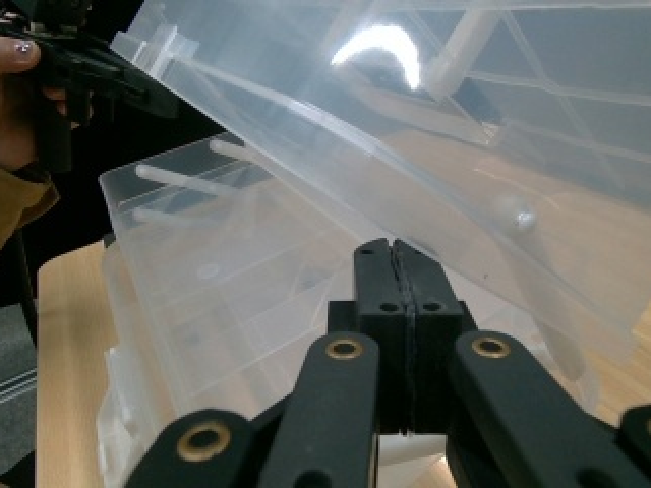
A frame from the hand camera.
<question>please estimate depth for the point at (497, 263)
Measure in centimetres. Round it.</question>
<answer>Roughly 11 cm</answer>
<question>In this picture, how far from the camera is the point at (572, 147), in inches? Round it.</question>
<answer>Roughly 5 in</answer>
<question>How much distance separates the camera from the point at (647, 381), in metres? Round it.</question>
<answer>Roughly 0.29 m</answer>
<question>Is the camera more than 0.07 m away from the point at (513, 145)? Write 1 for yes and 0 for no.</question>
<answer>1</answer>
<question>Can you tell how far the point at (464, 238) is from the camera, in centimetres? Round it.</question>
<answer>Roughly 10 cm</answer>
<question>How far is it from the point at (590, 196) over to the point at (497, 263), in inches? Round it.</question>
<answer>Roughly 2 in</answer>
